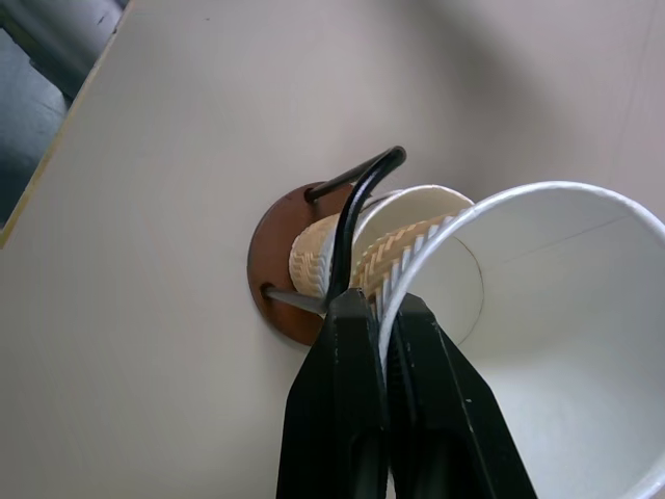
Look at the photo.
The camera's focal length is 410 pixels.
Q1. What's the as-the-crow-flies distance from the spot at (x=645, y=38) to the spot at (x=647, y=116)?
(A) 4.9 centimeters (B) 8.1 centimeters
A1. (B) 8.1 centimeters

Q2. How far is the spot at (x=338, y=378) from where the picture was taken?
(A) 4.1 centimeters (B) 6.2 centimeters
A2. (B) 6.2 centimeters

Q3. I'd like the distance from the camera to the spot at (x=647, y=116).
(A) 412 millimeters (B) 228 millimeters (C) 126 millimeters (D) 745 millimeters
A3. (A) 412 millimeters

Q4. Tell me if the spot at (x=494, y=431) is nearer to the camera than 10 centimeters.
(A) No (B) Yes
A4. (B) Yes

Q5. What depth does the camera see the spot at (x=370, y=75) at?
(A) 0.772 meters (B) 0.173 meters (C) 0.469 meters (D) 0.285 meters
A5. (D) 0.285 meters

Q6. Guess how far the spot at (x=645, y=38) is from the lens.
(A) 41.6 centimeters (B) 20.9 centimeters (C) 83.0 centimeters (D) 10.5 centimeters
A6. (A) 41.6 centimeters

